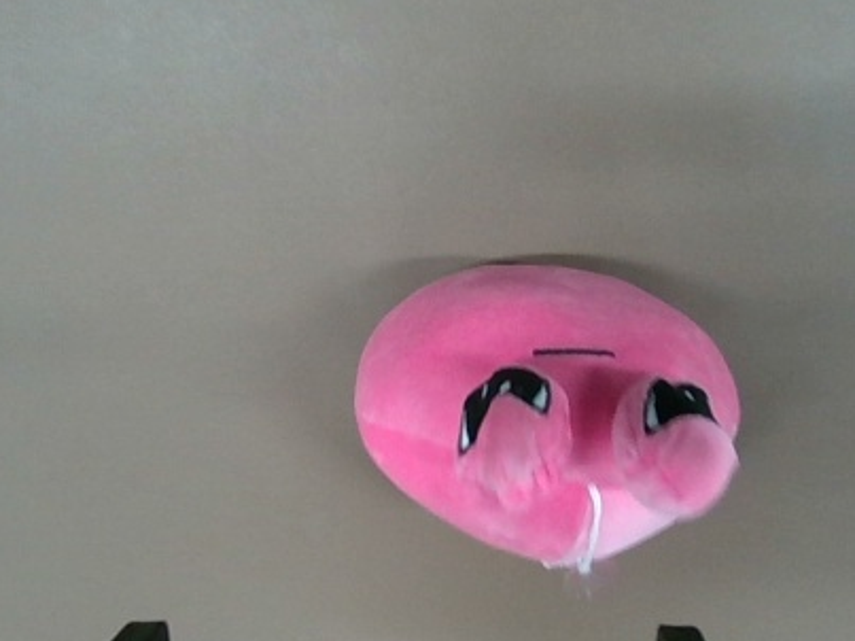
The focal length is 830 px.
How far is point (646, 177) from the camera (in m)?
0.449
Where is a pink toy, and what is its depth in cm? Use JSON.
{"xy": [546, 406], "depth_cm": 30.2}
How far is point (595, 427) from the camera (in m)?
0.336
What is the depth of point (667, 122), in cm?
43.9
